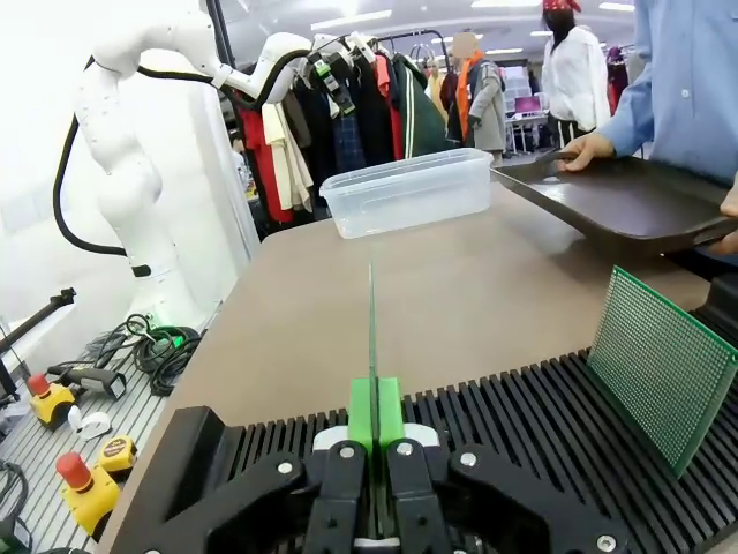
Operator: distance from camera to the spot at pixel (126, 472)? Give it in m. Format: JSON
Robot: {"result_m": 0.444}
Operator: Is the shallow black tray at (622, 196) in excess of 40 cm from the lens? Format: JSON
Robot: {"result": true}
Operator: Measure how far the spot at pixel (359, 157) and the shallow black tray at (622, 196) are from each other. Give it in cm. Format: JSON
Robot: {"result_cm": 148.1}
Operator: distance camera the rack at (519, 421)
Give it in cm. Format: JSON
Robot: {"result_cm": 23.5}
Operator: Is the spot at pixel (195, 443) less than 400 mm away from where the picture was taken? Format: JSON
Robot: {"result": true}
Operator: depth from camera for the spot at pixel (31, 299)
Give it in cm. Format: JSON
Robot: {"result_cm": 187.4}
